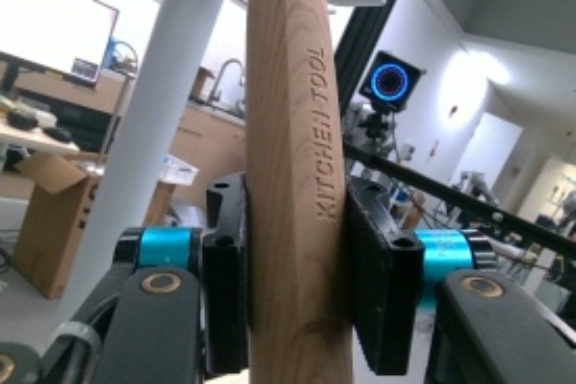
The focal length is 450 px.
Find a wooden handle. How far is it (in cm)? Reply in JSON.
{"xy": [301, 326], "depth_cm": 8.8}
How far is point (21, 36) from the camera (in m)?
1.569
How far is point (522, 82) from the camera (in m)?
5.612
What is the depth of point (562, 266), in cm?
314.2
